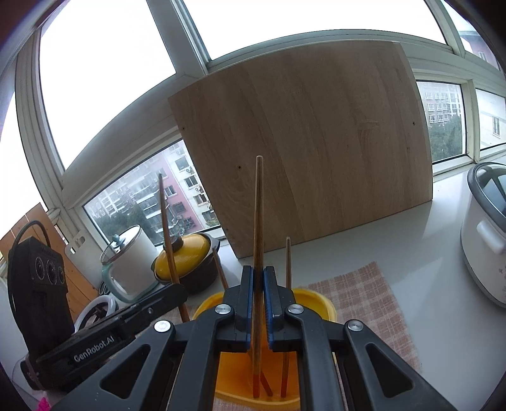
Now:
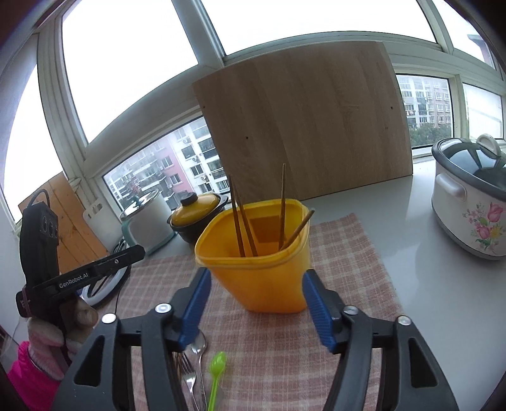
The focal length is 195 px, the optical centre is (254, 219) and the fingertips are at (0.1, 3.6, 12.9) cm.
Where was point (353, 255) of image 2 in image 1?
[376, 324]
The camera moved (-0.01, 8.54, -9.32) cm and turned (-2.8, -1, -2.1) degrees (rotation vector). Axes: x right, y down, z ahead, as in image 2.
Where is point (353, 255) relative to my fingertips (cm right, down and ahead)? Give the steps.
Same point in image 1: (376, 324)
Lens distortion: too large to triangulate
Estimated depth ≈ 31.4 cm
Right of the camera ≈ 17.9 cm
Down from the camera ≈ 6.5 cm
From the fingertips = (right, down, depth) − fingertips = (17.9, 6.5, 31.4) − (0.1, 3.6, 12.9) = (17.8, 2.9, 18.5) cm
Between the fingers? no
